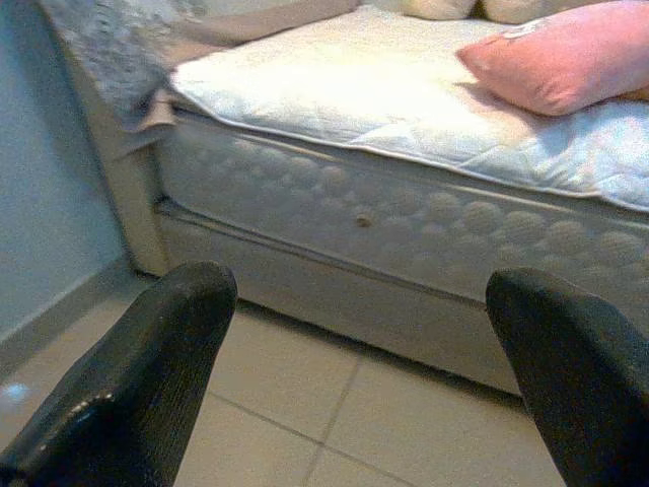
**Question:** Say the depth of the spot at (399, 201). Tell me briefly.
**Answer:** Roughly 0.718 metres from the viewpoint.

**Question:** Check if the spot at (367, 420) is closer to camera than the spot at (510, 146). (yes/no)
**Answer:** no

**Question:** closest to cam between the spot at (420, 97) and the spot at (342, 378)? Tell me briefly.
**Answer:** The closer one is the spot at (420, 97).

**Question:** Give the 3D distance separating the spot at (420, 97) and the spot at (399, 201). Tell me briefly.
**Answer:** approx 0.195 metres

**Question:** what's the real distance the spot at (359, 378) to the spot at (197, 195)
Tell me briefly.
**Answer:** 0.553 metres

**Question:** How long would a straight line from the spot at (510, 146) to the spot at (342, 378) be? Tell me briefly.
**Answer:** 0.588 metres or so.

